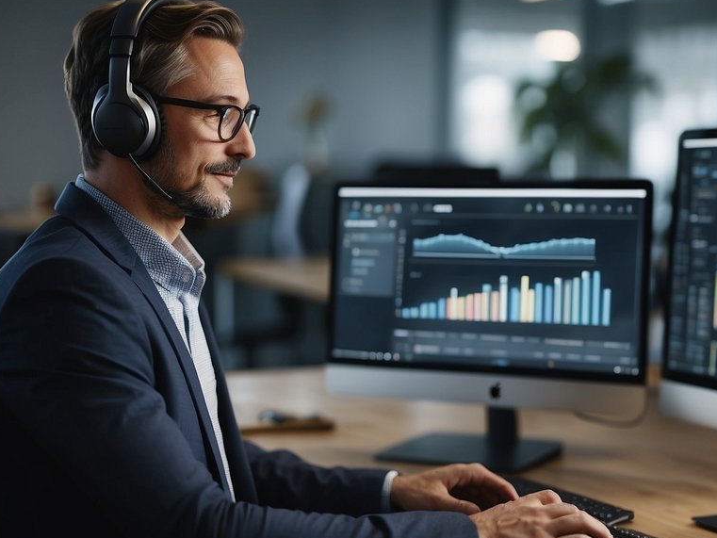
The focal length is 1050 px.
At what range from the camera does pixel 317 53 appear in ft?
23.4

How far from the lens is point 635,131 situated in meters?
5.12

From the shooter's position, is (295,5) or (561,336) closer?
(561,336)

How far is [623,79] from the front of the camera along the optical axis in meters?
5.06

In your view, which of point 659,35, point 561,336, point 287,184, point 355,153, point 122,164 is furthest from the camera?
point 355,153

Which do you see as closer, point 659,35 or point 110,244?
point 110,244

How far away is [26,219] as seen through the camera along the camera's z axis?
5167mm

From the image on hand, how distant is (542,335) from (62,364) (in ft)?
2.85

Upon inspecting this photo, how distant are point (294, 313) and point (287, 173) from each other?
1.95 meters

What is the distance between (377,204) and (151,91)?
588 millimetres

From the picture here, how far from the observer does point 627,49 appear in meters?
5.21

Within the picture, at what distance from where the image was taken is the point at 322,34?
7151 millimetres

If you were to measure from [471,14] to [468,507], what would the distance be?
5.49 metres

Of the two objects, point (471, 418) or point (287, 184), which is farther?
point (287, 184)

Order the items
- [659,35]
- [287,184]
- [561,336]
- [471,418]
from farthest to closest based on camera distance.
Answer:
[287,184], [659,35], [471,418], [561,336]

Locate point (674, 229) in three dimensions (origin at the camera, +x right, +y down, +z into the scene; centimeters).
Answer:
(48, -6, 159)

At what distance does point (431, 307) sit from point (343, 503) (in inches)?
18.1

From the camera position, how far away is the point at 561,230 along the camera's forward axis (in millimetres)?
1729

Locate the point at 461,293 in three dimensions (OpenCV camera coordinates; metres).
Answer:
(0.18, 0.04, 1.79)

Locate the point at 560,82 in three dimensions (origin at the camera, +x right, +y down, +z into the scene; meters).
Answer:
(1.00, -0.92, 5.19)

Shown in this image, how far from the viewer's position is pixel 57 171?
637cm

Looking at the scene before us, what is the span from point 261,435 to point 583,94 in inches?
143

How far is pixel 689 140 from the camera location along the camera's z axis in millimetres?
1575
